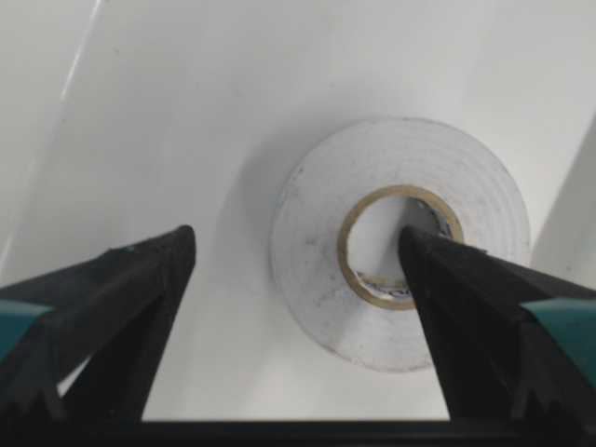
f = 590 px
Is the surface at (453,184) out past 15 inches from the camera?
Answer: Nope
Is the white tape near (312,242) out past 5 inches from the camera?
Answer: Yep
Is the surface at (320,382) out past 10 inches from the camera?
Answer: Nope
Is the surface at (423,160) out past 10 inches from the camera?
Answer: Nope
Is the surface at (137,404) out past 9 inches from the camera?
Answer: Nope
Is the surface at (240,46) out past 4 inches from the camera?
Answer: Yep
